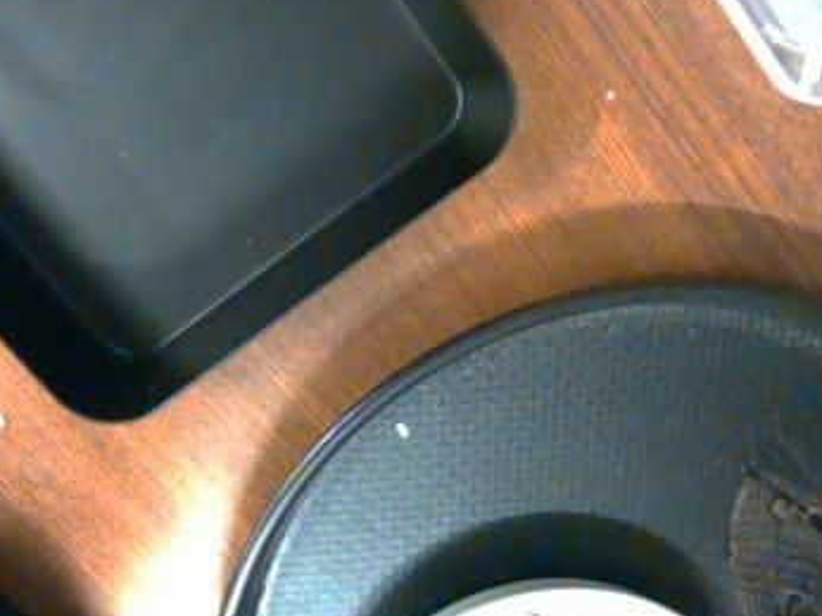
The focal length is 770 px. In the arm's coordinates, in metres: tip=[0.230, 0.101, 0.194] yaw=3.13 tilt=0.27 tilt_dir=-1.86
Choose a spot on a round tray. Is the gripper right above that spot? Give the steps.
Round tray: pixel (538, 460)
Where the gripper would land: (321, 228)
Gap right in the image ≈ 0.091 m
Gap up in the image ≈ -0.100 m
Image right, in the arm's axes = (cos(yaw), sin(yaw)) = (cos(3.13), sin(3.13)) = (-1.000, 0.012)
Image up, in the arm's axes = (-sin(yaw), cos(yaw)) = (-0.012, -1.000)
Move = gap right × image right + gap up × image up = 0.091 × (-1.000, 0.012) + (-0.100) × (-0.012, -1.000) = (-0.090, 0.101) m
New position = tip + move = (0.230, 0.101) + (-0.090, 0.101) = (0.140, 0.202) m
Length of the move = √((-0.090)² + 0.101²) = 0.135 m
Lined up (within 0.02 m)? 0.135 ≥ 0.02, so no
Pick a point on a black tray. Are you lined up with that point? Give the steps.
Black tray: pixel (105, 24)
Where the gripper would land: (321, 228)
Gap right in the image ≈ -0.078 m
Gap up in the image ≈ 0.074 m
Image right, in the arm's axes = (cos(yaw), sin(yaw)) = (cos(3.13), sin(3.13)) = (-1.000, 0.012)
Image up, in the arm's axes = (-sin(yaw), cos(yaw)) = (-0.012, -1.000)
Move = gap right × image right + gap up × image up = -0.078 × (-1.000, 0.012) + 0.074 × (-0.012, -1.000) = (0.077, -0.075) m
New position = tip + move = (0.230, 0.101) + (0.077, -0.075) = (0.307, 0.026) m
Length of the move = √(0.077² + (-0.075)²) = 0.107 m
Lined up (within 0.02 m)? 0.107 ≥ 0.02, so no
